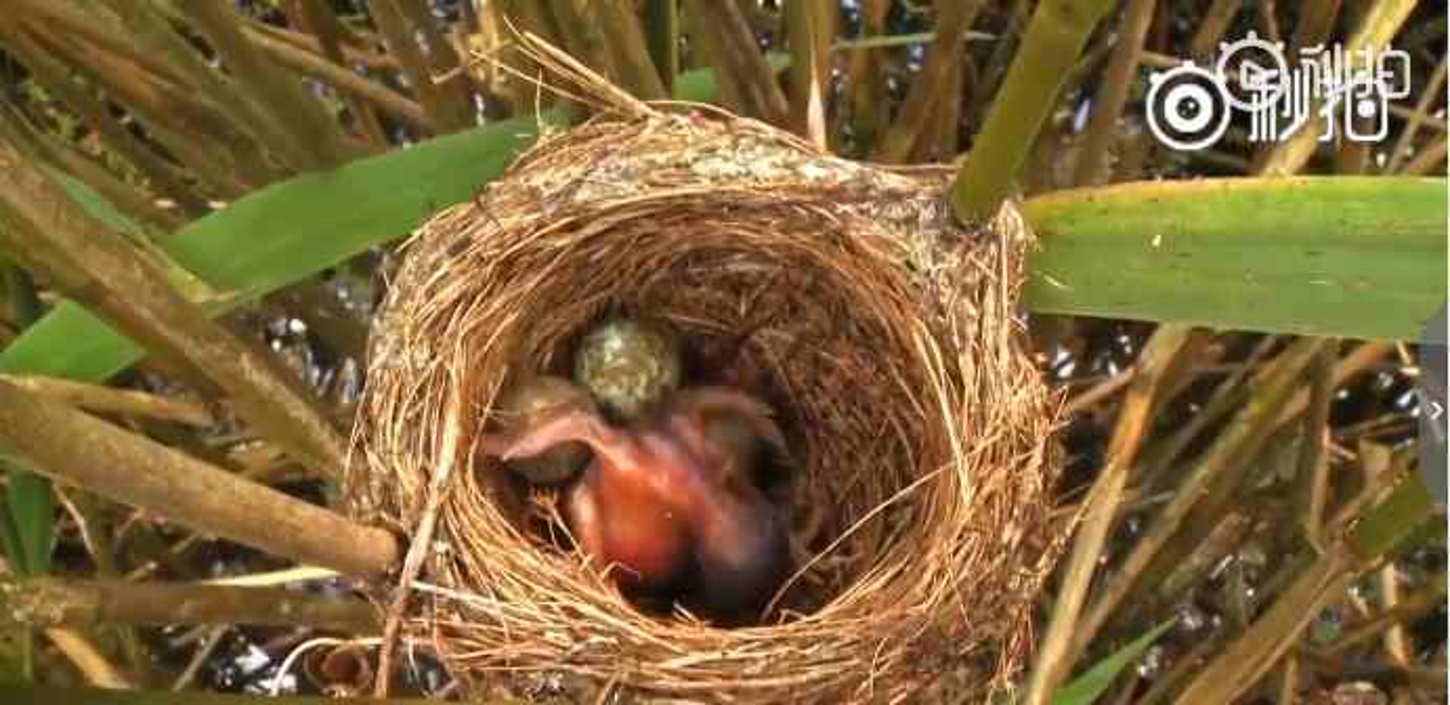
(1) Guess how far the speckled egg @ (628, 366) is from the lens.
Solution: approx. 33.2 centimetres
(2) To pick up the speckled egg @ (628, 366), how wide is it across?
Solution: approx. 1.4 centimetres
